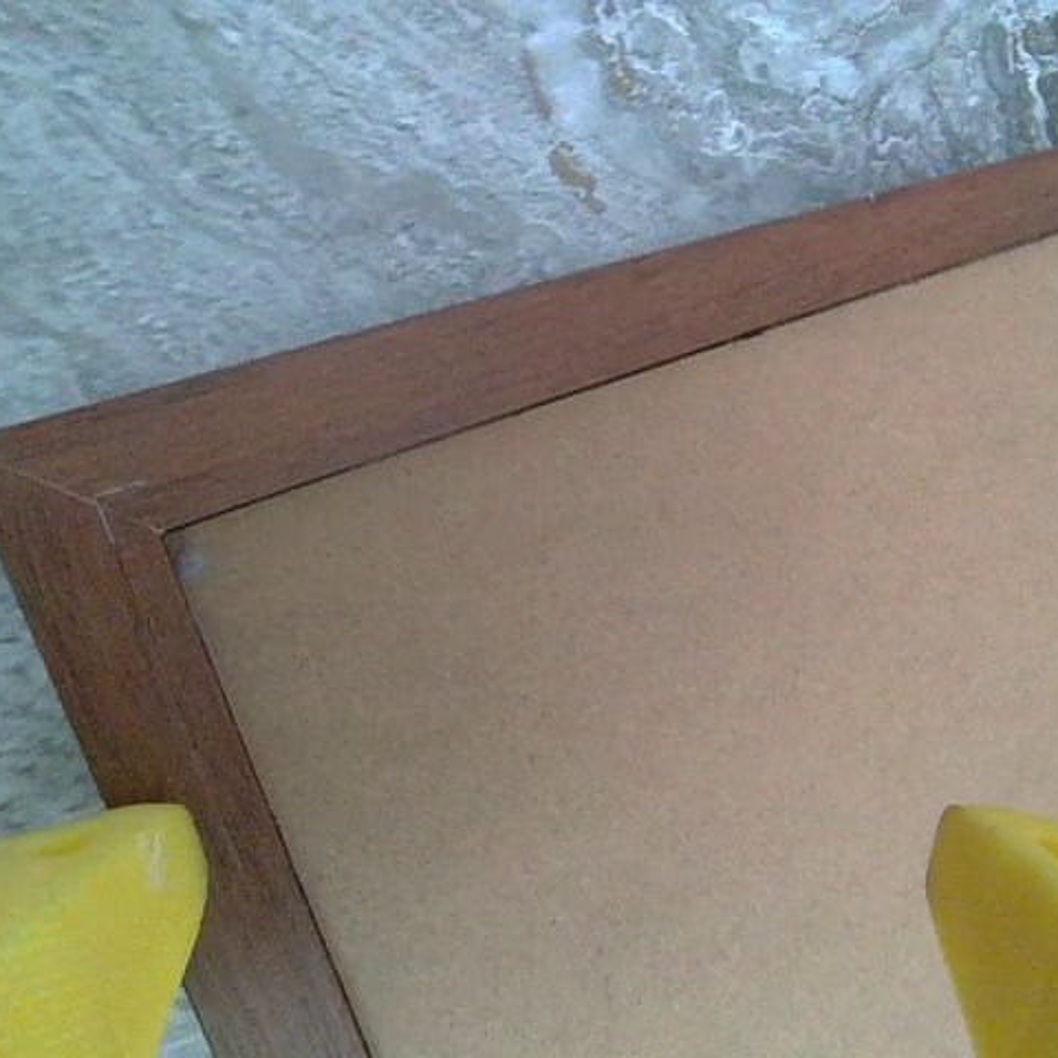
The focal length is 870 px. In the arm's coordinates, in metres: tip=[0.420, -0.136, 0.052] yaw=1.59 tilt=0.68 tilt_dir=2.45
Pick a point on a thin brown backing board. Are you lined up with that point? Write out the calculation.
Thin brown backing board: pixel (618, 682)
Spot straight below the gripper: (511, 825)
Gap right in the image ≈ 0.015 m
Gap up in the image ≈ 0.017 m
Image right, in the arm's axes = (cos(yaw), sin(yaw)) = (cos(1.59), sin(1.59)) = (-0.019, 1.000)
Image up, in the arm's axes = (-sin(yaw), cos(yaw)) = (-1.000, -0.019)
Move = gap right * image right + gap up * image up = 0.015 * (-0.019, 1.000) + 0.017 * (-1.000, -0.019) = (-0.017, 0.015) m
Target = tip + move = (0.420, -0.136) + (-0.017, 0.015) = (0.403, -0.121) m
Distance to move = sqrt((-0.017)^2 + 0.015^2) = 0.023 m
Lined up (within 0.02 m)? 0.023 >= 0.02, so no
